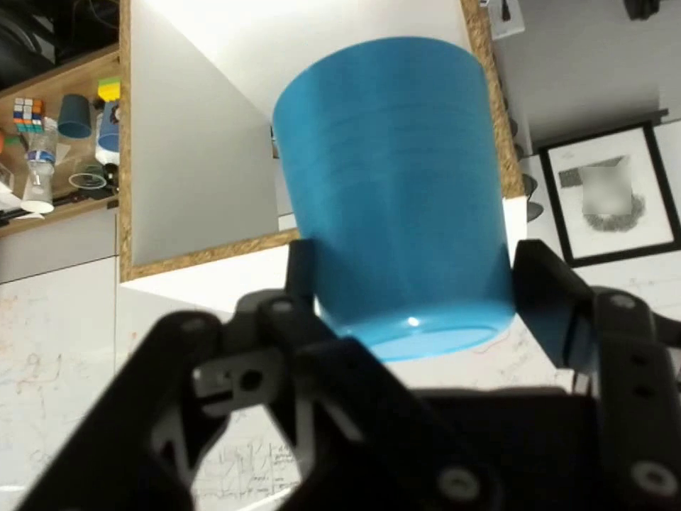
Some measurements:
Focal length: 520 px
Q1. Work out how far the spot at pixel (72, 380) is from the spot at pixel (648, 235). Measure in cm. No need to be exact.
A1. 168 centimetres

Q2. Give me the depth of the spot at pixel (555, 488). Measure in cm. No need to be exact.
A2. 8 centimetres

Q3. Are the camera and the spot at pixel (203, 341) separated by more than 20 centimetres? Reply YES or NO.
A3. NO

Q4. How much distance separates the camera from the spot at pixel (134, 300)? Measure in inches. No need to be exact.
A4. 64 inches

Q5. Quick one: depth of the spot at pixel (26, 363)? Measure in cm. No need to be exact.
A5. 174 centimetres

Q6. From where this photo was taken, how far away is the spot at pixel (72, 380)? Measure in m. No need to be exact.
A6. 1.66 metres

